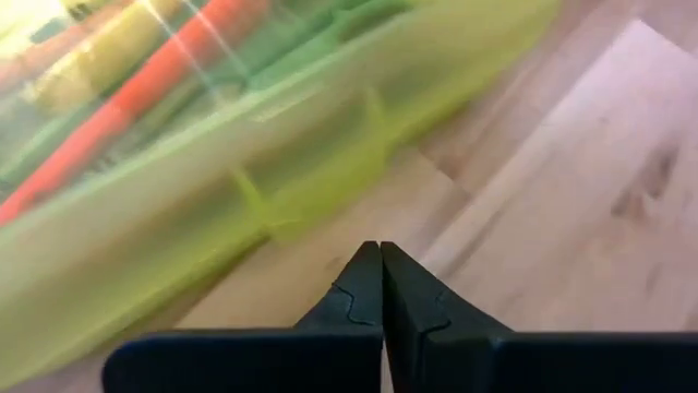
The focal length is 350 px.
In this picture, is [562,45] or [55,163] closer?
[55,163]

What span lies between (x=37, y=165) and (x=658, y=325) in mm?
230

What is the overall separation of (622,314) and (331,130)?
5.01 inches

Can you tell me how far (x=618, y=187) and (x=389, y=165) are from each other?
9.9 cm

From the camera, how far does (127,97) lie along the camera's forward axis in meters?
0.130

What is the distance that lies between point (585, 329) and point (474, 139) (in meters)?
0.082

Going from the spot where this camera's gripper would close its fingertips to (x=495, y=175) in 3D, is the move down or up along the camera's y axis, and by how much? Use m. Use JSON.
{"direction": "up", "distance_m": 0.029}

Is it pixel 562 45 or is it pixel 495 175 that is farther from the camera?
pixel 562 45

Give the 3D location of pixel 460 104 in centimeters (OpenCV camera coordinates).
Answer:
(4.7, -4.1, 15.2)

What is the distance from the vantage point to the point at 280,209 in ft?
0.413

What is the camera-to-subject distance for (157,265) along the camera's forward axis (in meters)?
0.116

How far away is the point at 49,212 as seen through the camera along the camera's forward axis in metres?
0.105

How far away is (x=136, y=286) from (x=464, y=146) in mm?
131

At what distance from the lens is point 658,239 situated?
14.2 centimetres

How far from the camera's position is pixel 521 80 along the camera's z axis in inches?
6.34

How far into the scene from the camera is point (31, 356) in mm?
104

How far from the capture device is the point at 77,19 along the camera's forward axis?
0.450ft

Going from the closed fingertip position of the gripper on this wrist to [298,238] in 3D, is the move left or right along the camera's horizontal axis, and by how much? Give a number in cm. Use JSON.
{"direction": "left", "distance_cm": 2.9}

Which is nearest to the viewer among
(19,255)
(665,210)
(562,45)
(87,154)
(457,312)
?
(457,312)

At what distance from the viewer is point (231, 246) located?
12.2cm

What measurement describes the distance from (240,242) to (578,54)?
0.591ft

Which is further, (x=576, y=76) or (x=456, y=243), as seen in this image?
(x=576, y=76)

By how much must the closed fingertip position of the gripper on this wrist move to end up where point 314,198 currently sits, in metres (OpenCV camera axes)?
(-0.024, -0.019, 0.020)

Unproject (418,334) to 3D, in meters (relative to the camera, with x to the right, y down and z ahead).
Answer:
(0.012, 0.024, 0.063)

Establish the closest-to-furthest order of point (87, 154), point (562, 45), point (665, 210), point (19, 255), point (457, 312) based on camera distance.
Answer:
point (457, 312)
point (19, 255)
point (87, 154)
point (665, 210)
point (562, 45)

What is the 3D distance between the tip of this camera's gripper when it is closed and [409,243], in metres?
0.023

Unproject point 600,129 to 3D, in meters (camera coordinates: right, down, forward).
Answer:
(0.112, -0.031, 0.158)
